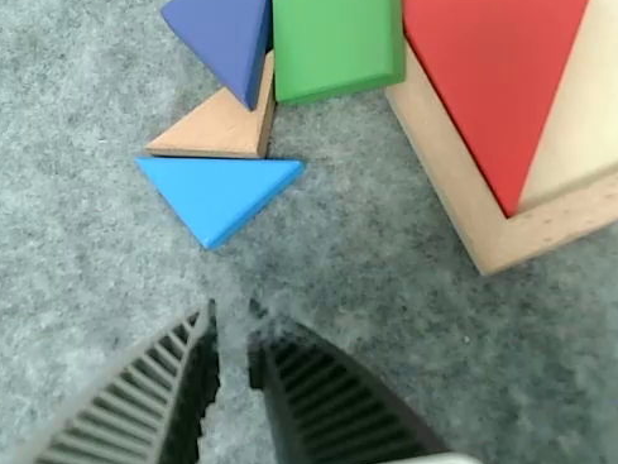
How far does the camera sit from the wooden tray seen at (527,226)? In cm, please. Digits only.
14.0
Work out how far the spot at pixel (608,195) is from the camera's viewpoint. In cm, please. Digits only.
14.0
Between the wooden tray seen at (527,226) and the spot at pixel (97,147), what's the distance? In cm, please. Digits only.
12.7
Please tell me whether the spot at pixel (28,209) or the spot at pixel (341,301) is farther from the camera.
spot at pixel (28,209)
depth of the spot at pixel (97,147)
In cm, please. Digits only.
17.7
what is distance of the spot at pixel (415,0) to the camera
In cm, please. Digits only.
15.8
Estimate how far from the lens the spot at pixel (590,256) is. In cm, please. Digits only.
14.4
